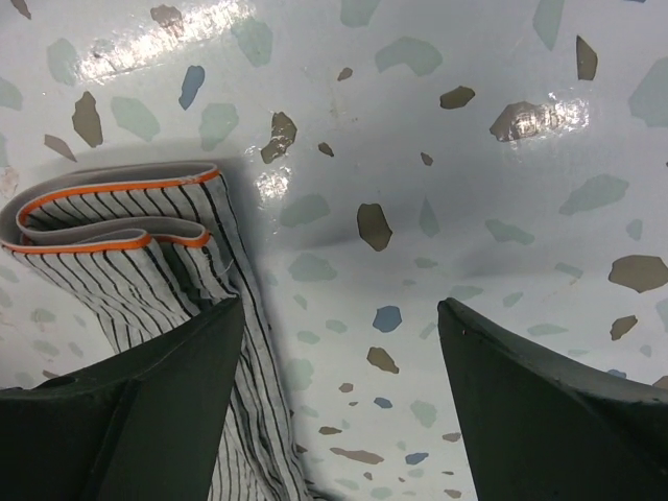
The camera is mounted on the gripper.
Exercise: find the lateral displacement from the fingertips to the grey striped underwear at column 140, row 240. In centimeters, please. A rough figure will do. left: 6 cm
